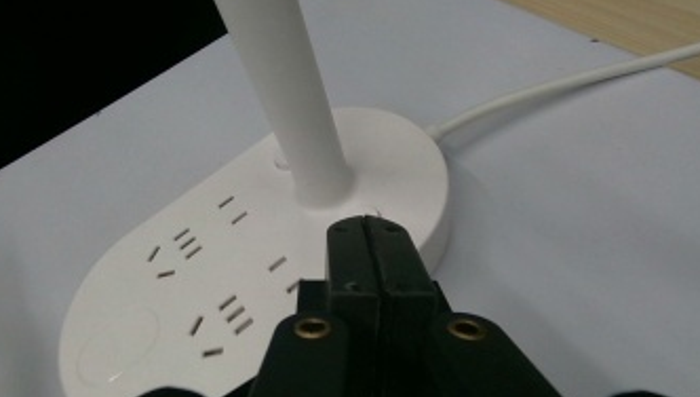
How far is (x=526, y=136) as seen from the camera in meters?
0.237

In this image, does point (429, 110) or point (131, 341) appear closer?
point (131, 341)

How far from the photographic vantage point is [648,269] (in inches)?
7.18

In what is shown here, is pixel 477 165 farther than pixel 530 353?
Yes

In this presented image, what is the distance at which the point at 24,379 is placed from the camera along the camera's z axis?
0.205m

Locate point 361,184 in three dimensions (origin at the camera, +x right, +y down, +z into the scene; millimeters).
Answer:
(5, -6, 198)

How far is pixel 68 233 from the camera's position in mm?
259

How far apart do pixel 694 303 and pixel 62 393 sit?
26.3 cm

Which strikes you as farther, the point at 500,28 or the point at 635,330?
the point at 500,28

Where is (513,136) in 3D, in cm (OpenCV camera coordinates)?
(8.1, -3.1, 23.8)

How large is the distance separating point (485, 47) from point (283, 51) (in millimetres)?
185

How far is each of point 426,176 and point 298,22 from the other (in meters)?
0.086

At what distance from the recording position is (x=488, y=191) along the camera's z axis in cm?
22.1

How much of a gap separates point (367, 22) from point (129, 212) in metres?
0.204

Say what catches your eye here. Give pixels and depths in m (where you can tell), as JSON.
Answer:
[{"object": "lamp post", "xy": [275, 70], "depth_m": 0.140}, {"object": "cord", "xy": [595, 70]}]

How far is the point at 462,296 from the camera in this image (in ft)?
0.627

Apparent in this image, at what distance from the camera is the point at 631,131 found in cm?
22.5

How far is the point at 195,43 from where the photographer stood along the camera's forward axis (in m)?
0.384
